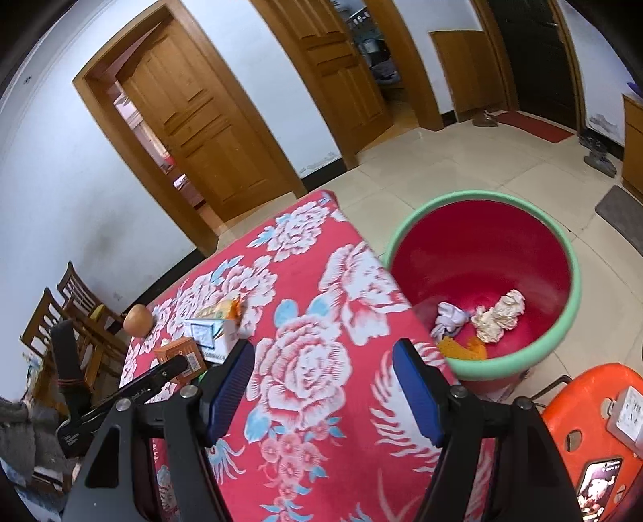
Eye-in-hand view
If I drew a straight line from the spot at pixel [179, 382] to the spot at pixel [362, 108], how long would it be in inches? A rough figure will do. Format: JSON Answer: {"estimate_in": 92}
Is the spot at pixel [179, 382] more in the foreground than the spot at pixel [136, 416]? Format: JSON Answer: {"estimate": false}
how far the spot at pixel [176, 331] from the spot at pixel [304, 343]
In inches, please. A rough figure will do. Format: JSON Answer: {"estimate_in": 10}
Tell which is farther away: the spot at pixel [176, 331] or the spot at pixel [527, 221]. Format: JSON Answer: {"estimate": "spot at pixel [176, 331]"}
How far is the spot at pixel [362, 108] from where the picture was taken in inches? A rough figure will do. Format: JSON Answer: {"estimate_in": 71}
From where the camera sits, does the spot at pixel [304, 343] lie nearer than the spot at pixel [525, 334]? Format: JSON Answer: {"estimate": true}
